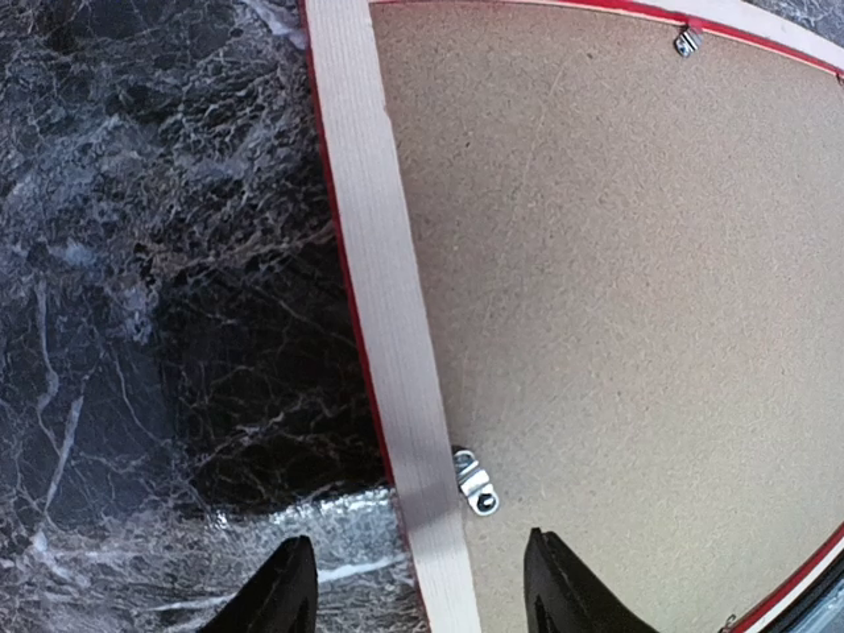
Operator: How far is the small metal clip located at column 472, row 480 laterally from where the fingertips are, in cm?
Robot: Right 1.5 cm
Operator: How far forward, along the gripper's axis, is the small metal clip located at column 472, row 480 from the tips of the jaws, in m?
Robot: Roughly 0.033 m
